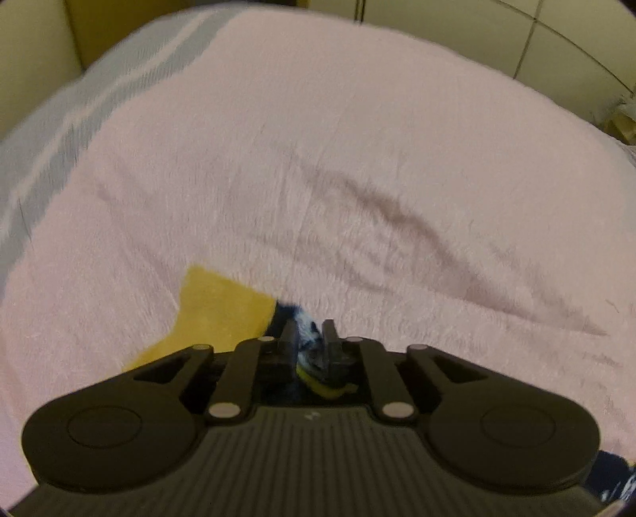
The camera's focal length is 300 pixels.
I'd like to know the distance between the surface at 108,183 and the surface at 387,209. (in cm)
25.0cm
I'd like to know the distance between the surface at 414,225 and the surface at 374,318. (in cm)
8.8cm
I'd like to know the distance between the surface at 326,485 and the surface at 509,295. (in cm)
22.4cm
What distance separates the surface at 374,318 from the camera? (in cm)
18.5cm
